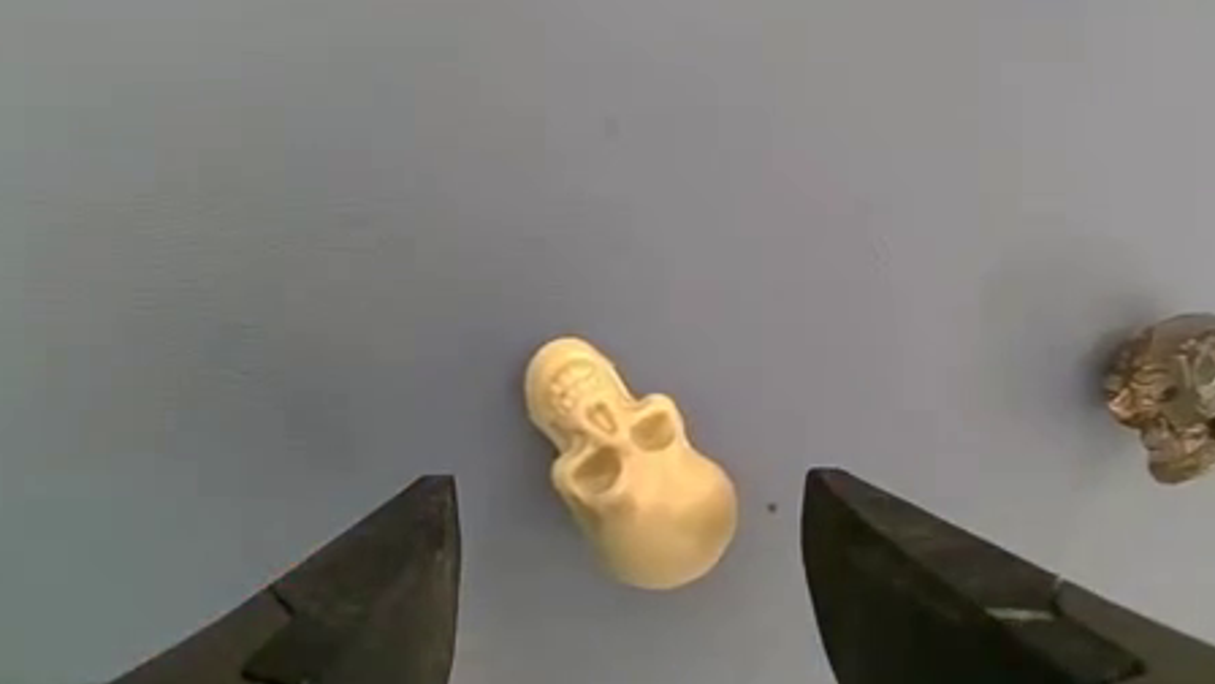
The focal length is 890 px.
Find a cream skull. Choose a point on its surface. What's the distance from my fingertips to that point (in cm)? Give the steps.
Where the fingertips would meet: pixel (625, 525), depth ≈ 10.9 cm
Cream skull: pixel (649, 495), depth ≈ 10.6 cm
Ahead = object depth - fingertip depth = 10.6 - 10.9 = -0.3 cm
Right of the fingertips ≈ 0.3 cm
Down from the fingertips ≈ -0.4 cm
Straight-line distance = sqrt(ahead^2 + right^2 + down^2) = sqrt((-0.3)^2 + 0.3^2 + (-0.4)^2) = 0.6 cm
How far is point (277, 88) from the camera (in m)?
0.105
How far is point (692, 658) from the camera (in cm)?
12.8
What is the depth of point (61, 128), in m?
0.100
